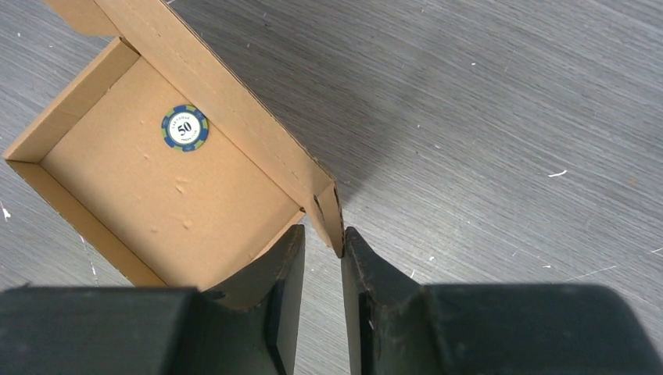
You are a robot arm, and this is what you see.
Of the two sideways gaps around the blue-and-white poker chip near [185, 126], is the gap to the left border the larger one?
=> no
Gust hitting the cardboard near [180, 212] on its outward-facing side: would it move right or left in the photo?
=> right
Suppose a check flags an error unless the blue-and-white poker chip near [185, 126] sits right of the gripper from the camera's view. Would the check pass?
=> no
